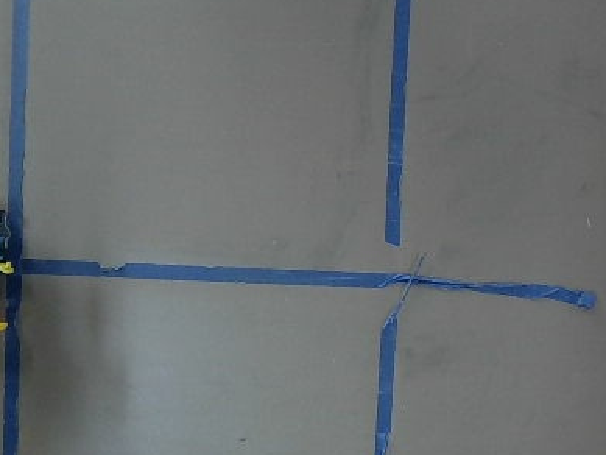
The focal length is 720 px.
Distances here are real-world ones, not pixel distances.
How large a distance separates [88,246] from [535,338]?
29.6 cm

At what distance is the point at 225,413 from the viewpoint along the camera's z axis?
0.470 meters

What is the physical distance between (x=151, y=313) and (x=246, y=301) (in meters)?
0.062

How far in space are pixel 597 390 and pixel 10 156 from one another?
40.9 centimetres

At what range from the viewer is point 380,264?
466mm

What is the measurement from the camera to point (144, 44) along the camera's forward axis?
1.568ft

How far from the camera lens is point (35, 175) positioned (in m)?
0.481

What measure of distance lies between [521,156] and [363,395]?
0.609ft

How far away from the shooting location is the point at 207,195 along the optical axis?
18.65 inches

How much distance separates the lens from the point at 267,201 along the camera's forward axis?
47.1cm

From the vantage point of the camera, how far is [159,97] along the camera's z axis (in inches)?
18.77

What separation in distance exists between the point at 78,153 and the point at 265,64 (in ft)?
0.434

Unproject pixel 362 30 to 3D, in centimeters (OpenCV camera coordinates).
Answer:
(3.8, -12.5, 47.0)

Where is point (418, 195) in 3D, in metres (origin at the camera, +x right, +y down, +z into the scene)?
(0.075, -0.021, 0.466)

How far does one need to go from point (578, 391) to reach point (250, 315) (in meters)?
0.221

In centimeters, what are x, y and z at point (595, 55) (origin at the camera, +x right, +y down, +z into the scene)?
(18.9, -11.1, 46.1)

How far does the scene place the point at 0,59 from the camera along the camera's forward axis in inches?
19.02

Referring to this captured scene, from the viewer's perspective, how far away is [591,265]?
1.503 ft
